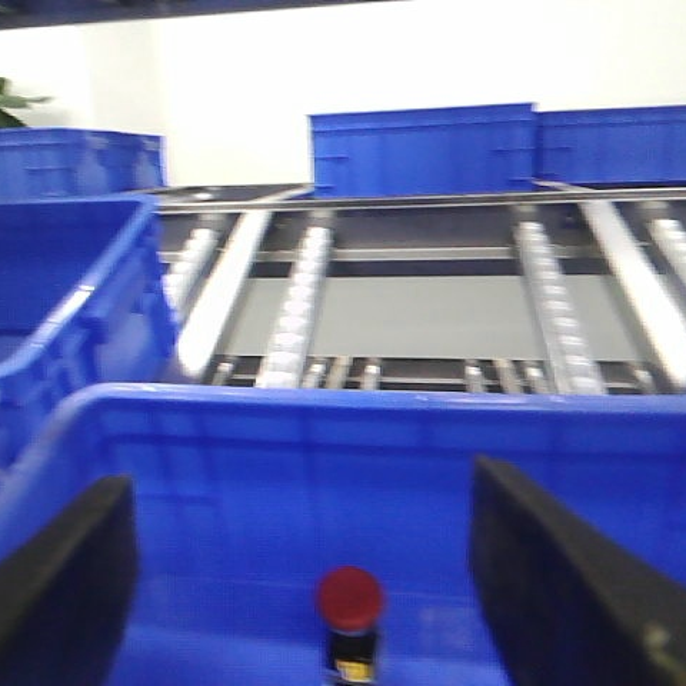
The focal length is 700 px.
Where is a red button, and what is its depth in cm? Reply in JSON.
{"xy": [350, 593], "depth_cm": 39.4}
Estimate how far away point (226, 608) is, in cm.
48.0
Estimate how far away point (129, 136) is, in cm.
184.9
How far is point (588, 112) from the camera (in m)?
1.639
